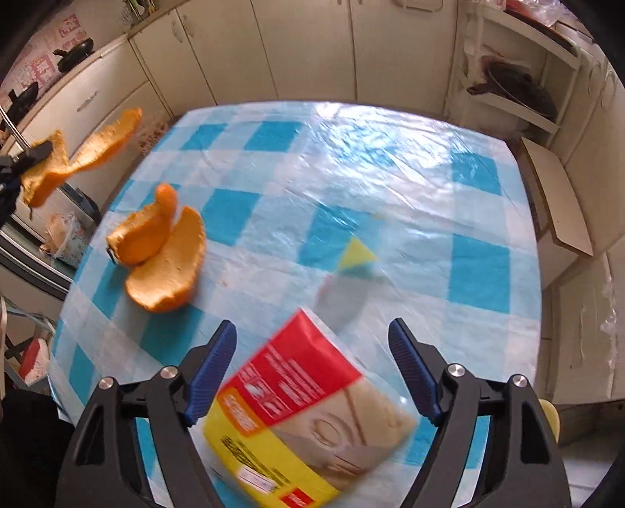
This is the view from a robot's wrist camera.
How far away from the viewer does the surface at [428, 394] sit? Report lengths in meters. 0.067 meters
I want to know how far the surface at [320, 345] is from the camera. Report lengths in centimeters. 12.5 centimeters
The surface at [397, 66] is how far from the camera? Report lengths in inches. 24.6 inches
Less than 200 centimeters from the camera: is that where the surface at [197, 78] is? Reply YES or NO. YES
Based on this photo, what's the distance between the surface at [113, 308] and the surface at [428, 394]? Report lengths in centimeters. 26.3 centimeters
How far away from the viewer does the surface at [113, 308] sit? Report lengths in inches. 6.9 inches
